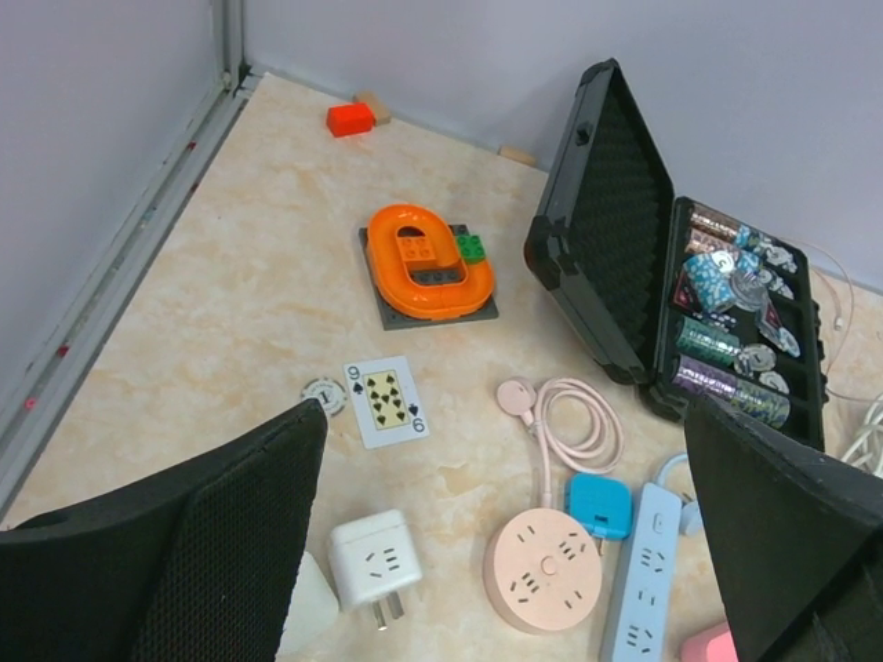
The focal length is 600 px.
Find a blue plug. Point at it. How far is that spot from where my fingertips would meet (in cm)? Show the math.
Where the fingertips would meet: pixel (509, 408), depth ≈ 14.9 cm
Blue plug: pixel (599, 499), depth ≈ 57.5 cm
Forward = object depth - fingertip depth = 57.5 - 14.9 = 42.6 cm
Right of the fingertips ≈ 8.7 cm
Down from the fingertips ≈ 14.3 cm
Straight-line distance = √(forward² + right² + down²) = √(42.6² + 8.7² + 14.3²) = 45.8 cm
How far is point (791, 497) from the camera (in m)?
0.09
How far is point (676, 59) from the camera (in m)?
0.71
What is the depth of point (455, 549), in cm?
51.9
